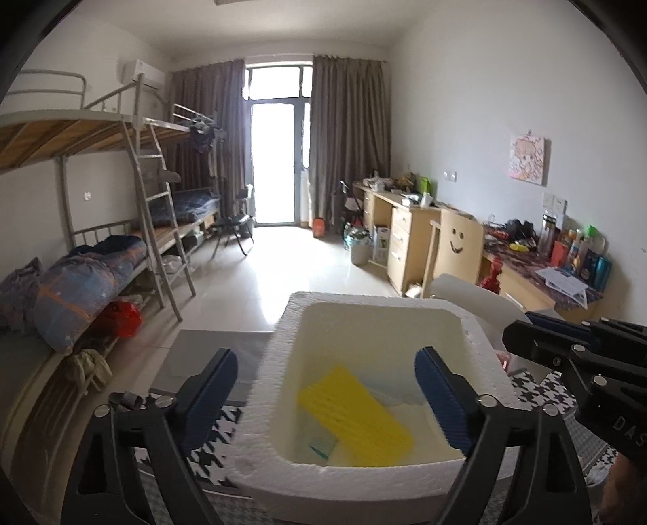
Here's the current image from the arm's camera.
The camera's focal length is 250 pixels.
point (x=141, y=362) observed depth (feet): 3.8
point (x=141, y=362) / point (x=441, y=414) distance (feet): 5.4
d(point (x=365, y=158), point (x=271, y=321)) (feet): 9.1
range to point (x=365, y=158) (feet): 10.7
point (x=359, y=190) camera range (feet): 10.2
